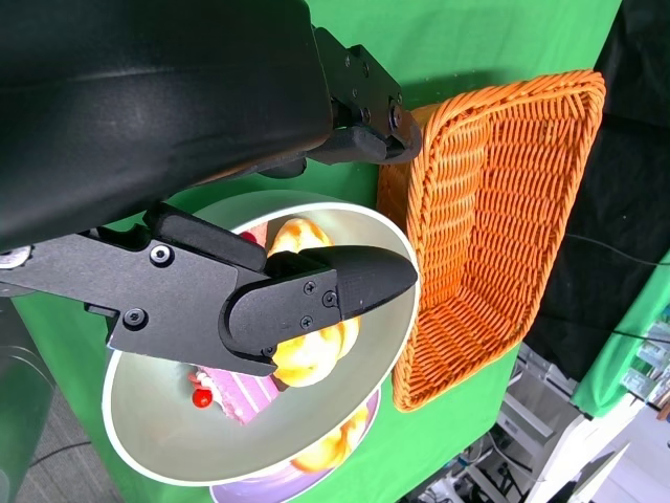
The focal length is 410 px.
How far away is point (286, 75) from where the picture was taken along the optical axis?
0.088 meters

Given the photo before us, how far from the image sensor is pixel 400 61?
0.996 feet

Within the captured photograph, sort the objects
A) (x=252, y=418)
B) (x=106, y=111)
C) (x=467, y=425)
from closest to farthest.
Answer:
(x=106, y=111) → (x=252, y=418) → (x=467, y=425)

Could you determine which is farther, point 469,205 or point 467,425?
point 467,425

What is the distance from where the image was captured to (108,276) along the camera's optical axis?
0.088 meters

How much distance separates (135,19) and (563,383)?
1.172 m

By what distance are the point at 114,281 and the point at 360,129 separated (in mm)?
89

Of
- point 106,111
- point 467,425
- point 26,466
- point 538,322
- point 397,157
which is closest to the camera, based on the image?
point 106,111

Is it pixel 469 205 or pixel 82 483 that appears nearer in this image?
pixel 469 205

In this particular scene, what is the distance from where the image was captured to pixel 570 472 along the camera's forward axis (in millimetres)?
1368

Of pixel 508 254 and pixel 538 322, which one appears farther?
pixel 538 322

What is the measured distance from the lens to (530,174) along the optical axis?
37.7cm

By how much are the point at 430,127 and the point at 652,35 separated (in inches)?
27.55

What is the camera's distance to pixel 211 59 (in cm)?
7.5

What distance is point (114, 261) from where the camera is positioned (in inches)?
3.45

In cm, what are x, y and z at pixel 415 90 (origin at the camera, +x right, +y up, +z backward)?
(5.8, 12.8, -32.4)

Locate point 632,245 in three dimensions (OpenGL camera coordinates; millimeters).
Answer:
(561, 13, -783)

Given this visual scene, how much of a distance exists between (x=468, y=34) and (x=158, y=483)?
0.481m

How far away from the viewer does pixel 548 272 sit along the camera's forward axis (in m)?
0.406

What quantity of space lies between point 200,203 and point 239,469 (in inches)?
7.15

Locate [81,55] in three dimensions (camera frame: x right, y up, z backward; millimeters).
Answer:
(-40, 30, -63)

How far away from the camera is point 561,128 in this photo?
341mm

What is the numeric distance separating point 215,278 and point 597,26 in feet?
1.584
